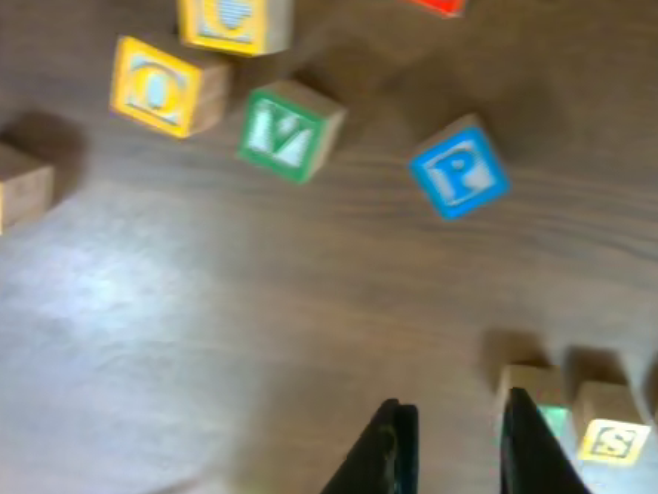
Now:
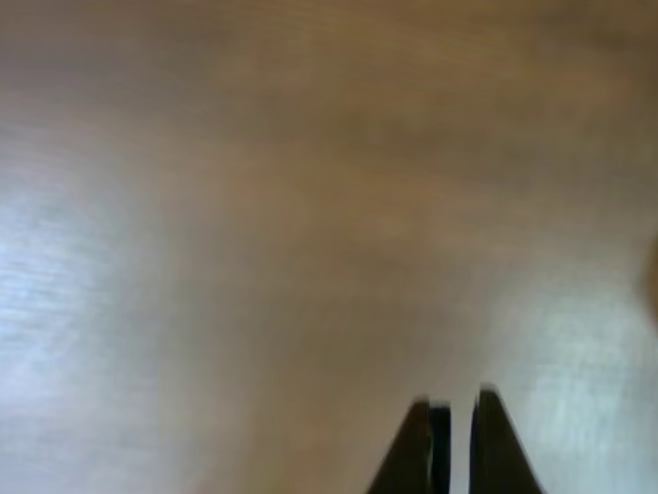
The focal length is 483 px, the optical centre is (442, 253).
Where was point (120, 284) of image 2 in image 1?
[154, 345]
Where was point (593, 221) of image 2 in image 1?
[435, 326]
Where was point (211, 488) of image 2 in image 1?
[213, 467]
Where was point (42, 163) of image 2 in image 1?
[111, 282]
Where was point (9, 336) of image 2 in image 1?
[97, 369]
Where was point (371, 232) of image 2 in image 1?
[295, 325]
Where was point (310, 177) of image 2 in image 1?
[256, 294]
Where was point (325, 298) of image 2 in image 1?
[272, 361]
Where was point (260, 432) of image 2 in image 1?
[240, 435]
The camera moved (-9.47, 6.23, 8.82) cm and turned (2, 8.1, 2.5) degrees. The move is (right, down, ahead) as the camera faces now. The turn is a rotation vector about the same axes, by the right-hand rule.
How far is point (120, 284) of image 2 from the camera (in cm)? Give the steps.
In image 1: (154, 345)
Lens distortion: small
Corrected for the turn = (154, 345) rotated by (-2, -8.1, -2.5) degrees = (55, 389)
Parallax in y = 389 − 284 = 105 px
Pixels from centre = 389 − 253 = 136 px
Depth = (focal length × move down − pixels from centre × move ahead) ÷ parallax = (483 × 6.23 − 136 × 8.82) ÷ 105 = (3009.09 − 1199.52) ÷ 105 = 1809.57 ÷ 105 = 17.2 cm
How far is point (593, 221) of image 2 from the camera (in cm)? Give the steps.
In image 1: (435, 326)
Lens distortion: small
Corrected for the turn = (435, 326) rotated by (-2, -8.1, -2.5) degrees = (370, 346)
Parallax in x = 370 − 593 = -223 px
Pixels from centre = 370 − 442 = -72 px
Depth = (focal length × move right − pixels from centre × move ahead) ÷ parallax = (483 × (-9.47) − (-72) × 8.82) ÷ (-223) = (-4574.01 − (-635.04)) ÷ (-223) = -3938.97 ÷ (-223) = 17.7 cm
